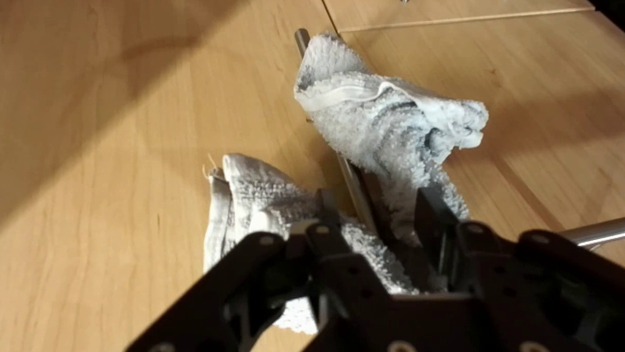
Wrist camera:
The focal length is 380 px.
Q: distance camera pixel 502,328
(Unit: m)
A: Looks like 0.075 m.
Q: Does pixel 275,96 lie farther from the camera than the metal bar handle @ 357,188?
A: Yes
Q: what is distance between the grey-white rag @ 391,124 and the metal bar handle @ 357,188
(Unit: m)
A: They're about 0.045 m apart.
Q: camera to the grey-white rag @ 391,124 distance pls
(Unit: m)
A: Its depth is about 0.189 m.
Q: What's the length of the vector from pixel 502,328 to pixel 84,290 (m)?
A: Somewhere around 0.210 m.
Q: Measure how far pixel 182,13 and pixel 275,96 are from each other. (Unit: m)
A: Looks like 0.145 m.
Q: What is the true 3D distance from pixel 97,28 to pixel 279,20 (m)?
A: About 0.165 m apart.
